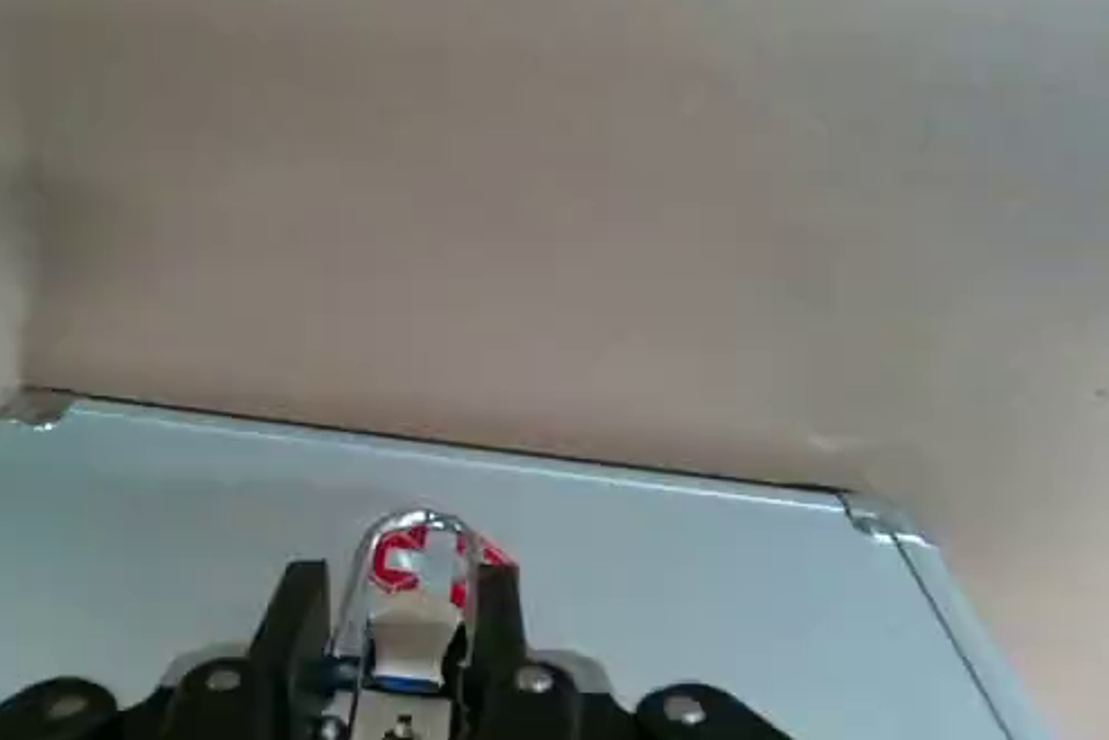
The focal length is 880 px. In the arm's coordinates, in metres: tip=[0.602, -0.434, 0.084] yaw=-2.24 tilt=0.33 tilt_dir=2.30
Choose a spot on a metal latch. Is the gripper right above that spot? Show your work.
Metal latch: at (401, 673)
Spot straight below the gripper: (405, 610)
Error right in the picture ≈ 0.000 m
Error up in the picture ≈ 0.000 m
Picture right, in the arm's axes = (cos(yaw), sin(yaw)) = (cos(-2.24), sin(-2.24)) = (-0.620, -0.784)
Picture up, in the arm's axes = (-sin(yaw), cos(yaw)) = (0.784, -0.620)
Move = error right × picture right + error up × picture up = 0.000 × (-0.620, -0.784) + 0.000 × (0.784, -0.620) = (0.000, 0.000) m
Target = tip + move = (0.602, -0.434) + (0.000, 0.000) = (0.602, -0.434) m
Distance to move = √(0.000² + 0.000²) = 0.000 m
Lined up (within 0.02 m)? 0.000 < 0.02, so yes
